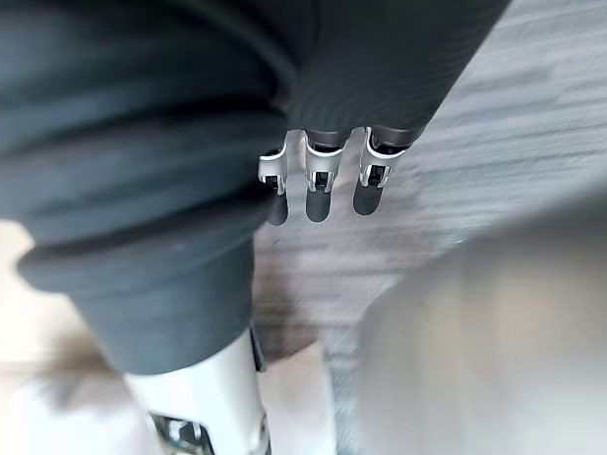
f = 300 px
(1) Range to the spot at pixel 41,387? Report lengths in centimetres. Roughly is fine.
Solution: 28
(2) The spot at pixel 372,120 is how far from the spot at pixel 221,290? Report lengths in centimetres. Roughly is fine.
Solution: 6
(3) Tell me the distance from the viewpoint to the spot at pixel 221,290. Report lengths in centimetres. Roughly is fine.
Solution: 6
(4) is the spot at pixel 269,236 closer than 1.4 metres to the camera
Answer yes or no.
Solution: Yes.
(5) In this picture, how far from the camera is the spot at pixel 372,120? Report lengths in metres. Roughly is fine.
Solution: 0.09
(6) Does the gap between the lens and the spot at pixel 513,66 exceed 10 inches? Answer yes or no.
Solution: Yes.
